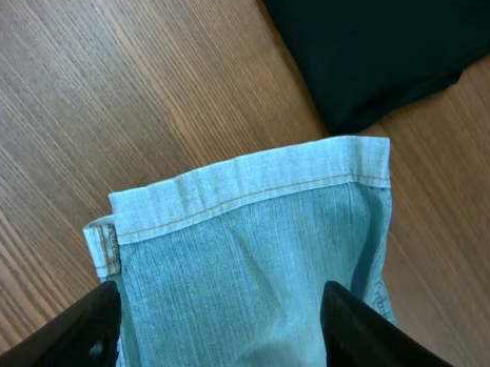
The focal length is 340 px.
please estimate depth for the denim shorts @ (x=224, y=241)
Roughly is fine. Approx. 233 millimeters.
